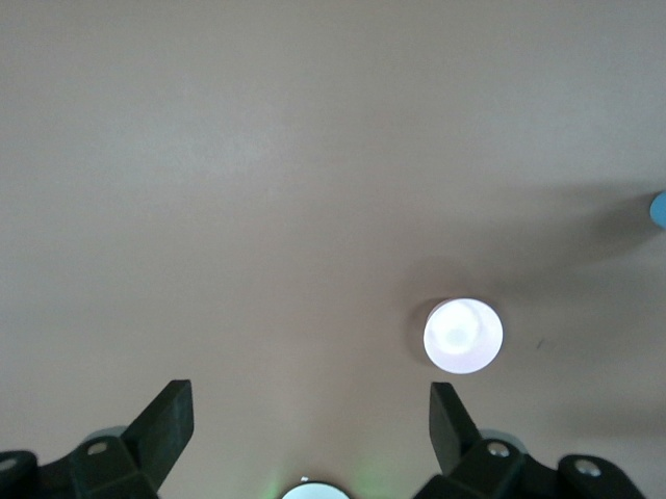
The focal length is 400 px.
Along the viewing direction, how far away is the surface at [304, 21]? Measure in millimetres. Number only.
567
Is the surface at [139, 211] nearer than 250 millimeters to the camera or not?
No
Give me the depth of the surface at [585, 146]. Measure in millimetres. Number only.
583
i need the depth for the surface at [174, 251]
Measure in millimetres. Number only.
633
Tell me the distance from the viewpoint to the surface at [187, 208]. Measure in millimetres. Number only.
620
